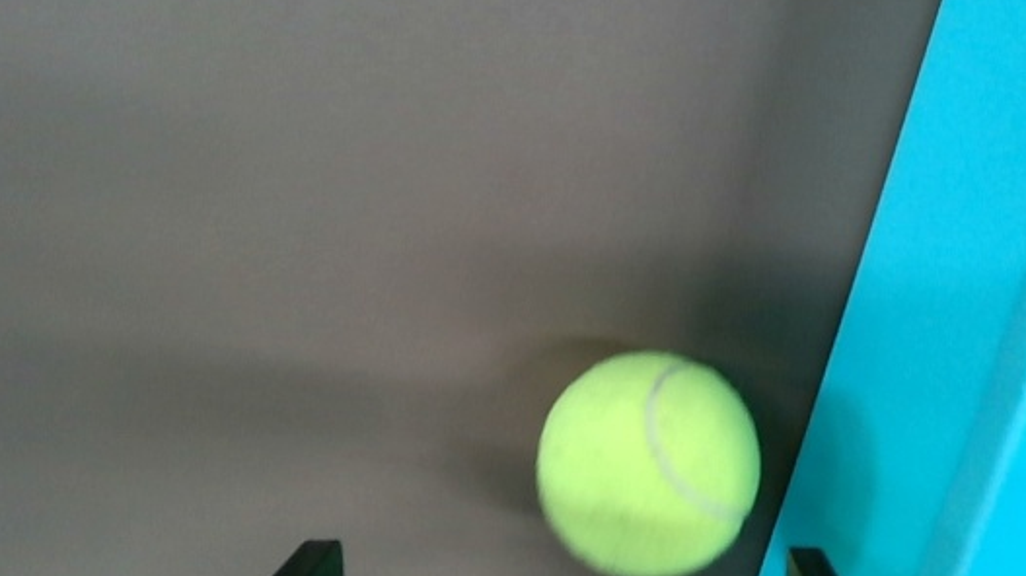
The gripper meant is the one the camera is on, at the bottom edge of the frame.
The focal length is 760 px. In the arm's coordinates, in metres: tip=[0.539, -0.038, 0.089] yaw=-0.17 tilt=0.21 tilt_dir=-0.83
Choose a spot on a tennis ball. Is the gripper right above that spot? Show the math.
Tennis ball: pixel (651, 464)
Spot straight below the gripper: (545, 435)
Offset right in the picture ≈ 0.028 m
Offset up in the picture ≈ -0.002 m
Picture right, in the arm's axes = (cos(yaw), sin(yaw)) = (cos(-0.17), sin(-0.17)) = (0.986, -0.169)
Picture up, in the arm's axes = (-sin(yaw), cos(yaw)) = (0.169, 0.986)
Move = offset right × picture right + offset up × picture up = 0.028 × (0.986, -0.169) + (-0.002) × (0.169, 0.986) = (0.027, -0.007) m
New position = tip + move = (0.539, -0.038) + (0.027, -0.007) = (0.566, -0.045) m
Length of the move = √(0.027² + (-0.007)²) = 0.028 m
Lined up (within 0.02 m)? 0.028 ≥ 0.02, so no
